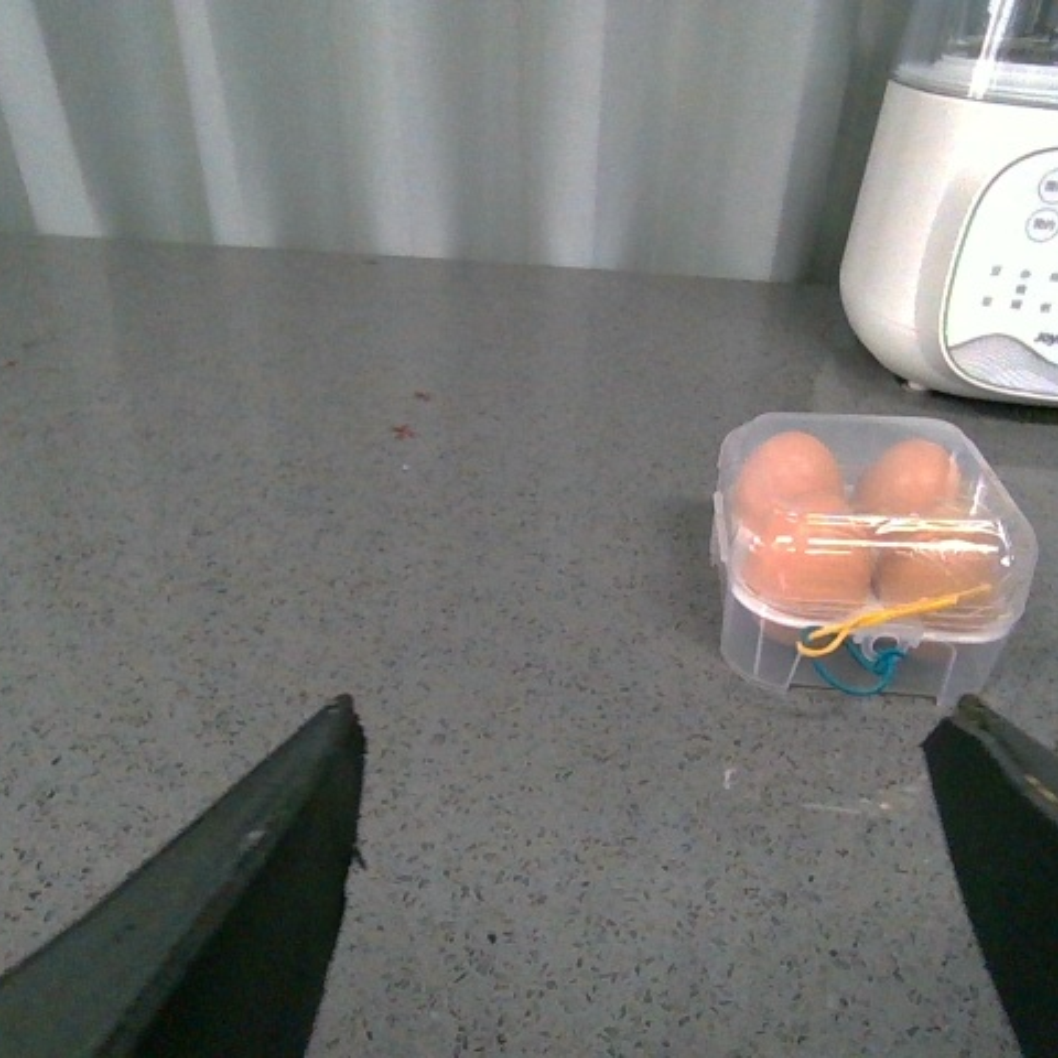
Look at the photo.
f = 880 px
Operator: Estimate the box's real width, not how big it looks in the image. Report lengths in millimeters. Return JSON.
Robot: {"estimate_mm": 103}
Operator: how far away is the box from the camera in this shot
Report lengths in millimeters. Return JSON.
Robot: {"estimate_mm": 283}
